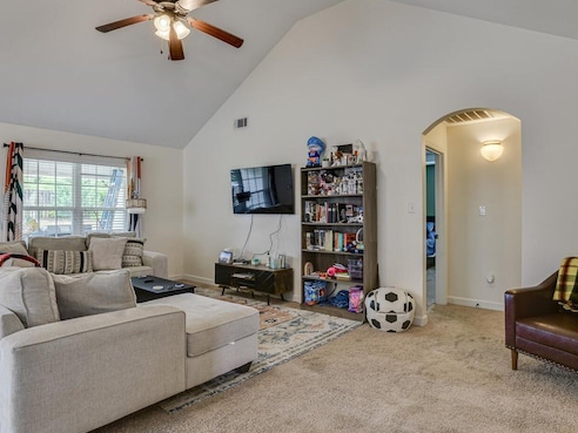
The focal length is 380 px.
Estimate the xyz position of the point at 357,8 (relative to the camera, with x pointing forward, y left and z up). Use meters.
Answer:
(4.48, -0.83, 2.51)

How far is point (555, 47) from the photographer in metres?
3.22

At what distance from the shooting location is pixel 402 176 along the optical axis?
4163 mm

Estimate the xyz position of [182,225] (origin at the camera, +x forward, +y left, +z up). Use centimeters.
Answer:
(690, 194, -17)

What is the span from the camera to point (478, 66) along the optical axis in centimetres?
366

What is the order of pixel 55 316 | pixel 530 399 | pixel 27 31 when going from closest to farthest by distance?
pixel 55 316 → pixel 530 399 → pixel 27 31

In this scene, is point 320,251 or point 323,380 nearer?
point 323,380

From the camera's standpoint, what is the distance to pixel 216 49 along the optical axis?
5.06 metres

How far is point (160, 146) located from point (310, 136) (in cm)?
304

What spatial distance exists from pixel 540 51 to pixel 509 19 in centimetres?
40

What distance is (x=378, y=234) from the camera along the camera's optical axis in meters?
4.35

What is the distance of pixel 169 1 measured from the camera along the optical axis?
2.88m

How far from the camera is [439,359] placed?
10.3ft

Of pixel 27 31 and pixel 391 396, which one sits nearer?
pixel 391 396

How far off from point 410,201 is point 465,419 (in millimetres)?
2326

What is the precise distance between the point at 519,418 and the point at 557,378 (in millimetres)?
793

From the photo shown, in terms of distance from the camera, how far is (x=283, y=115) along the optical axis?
17.3ft

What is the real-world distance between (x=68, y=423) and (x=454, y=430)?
204 cm

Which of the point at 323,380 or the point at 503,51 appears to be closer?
the point at 323,380

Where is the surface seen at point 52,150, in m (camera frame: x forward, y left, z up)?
(5.33, 3.35, 0.94)

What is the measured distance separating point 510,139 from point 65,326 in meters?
4.80

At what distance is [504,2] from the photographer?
2.96 m

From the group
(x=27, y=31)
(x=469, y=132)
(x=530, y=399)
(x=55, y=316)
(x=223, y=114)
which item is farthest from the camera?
(x=223, y=114)
